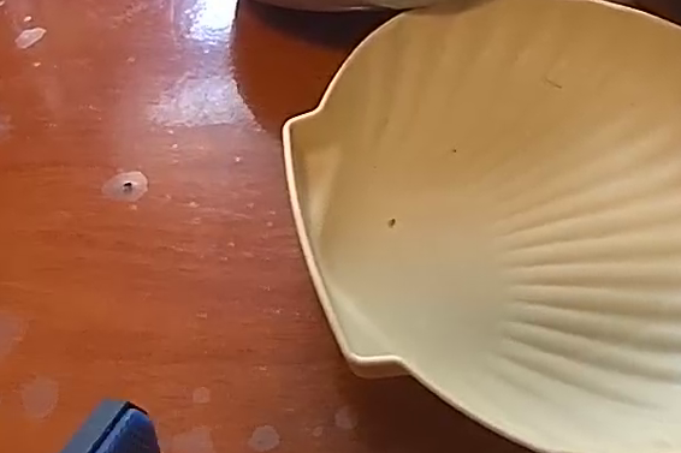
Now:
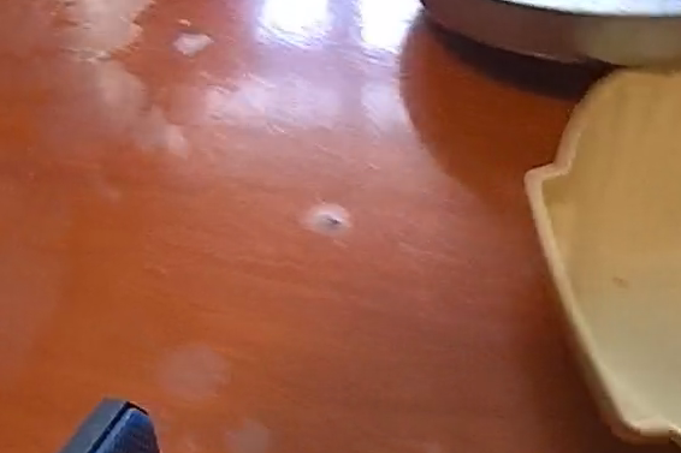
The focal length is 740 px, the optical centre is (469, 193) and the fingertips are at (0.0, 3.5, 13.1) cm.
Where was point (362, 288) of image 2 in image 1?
[146, 248]
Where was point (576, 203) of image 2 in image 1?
[342, 147]
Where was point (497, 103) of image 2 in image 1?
[301, 63]
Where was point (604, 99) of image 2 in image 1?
[377, 42]
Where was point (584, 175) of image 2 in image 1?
[353, 119]
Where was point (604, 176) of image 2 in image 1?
[377, 119]
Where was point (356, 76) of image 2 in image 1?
[171, 52]
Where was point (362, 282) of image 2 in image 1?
[147, 242]
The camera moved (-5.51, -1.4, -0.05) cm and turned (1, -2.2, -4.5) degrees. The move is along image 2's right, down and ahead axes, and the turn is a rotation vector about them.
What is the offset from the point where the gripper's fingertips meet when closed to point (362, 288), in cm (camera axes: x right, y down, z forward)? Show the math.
In image 1: (146, 248)
Lens distortion: too large to triangulate
Depth by eye ≈ 19.9 cm
Right of the camera = (x − centre x) × depth / focal length = (362 − 469) × 19.9 / 740 = -2.9 cm
Down from the camera = (y − centre y) × depth / focal length = (288 − 193) × 19.9 / 740 = 2.6 cm
From the fingertips = (right, down, depth) − fingertips = (-2.9, 2.6, 19.9) − (0.0, 3.5, 13.1) = (-2.9, -0.9, 6.8) cm
Between the fingers? no
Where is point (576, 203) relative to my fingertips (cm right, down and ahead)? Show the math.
In image 1: (342, 147)
Lens distortion: small
Without the rotation = (342, 147) rotated by (-1, 2.2, 4.5) degrees = (375, 152)
Parallax in x = 375 − 576 = -201 px
Pixels from centre = 375 − 469 = -94 px
Depth = (focal length × move right − pixels from centre × move ahead) / parallax = (740 × (-5.51) − (-94) × (-0.05)) / (-201) = (-4077.4 − 4.7) / (-201) = -4082.1 / (-201) = 20.3 cm
Right of the camera = (x − centre x) × depth / focal length = (576 − 469) × 20.3 / 740 = 2.9 cm
Down from the camera = (y − centre y) × depth / focal length = (203 − 193) × 20.3 / 740 = 0.3 cm
From the fingertips = (right, down, depth) − fingertips = (2.9, 0.3, 20.3) − (0.0, 3.5, 13.1) = (2.9, -3.2, 7.2) cm
Between the fingers? no
